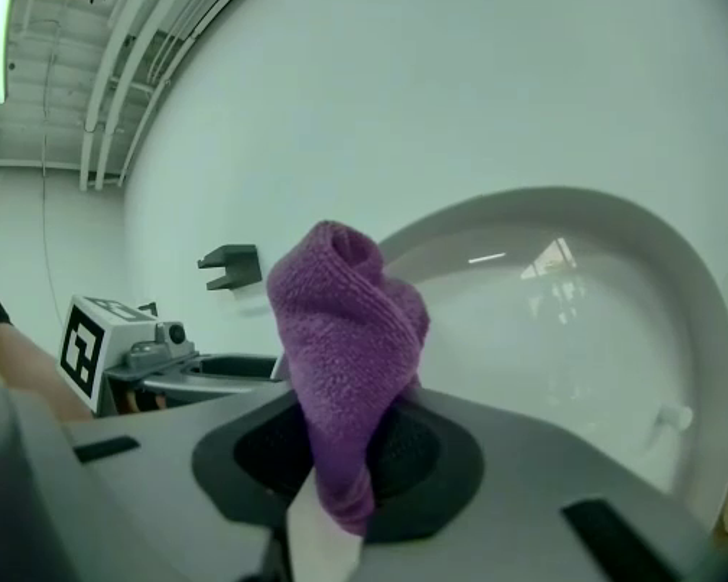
**What distance is there between the surface at (282, 406) and the cloth near (341, 322)?**
~1.6 in

**What's the depth of the cloth near (341, 322) in this frame?**
~3.0 in

**Distance from camera to the surface at (215, 97): does it exceed 50 in?**
No

**Give me the range from the camera to the surface at (406, 120).**
~12.7 in

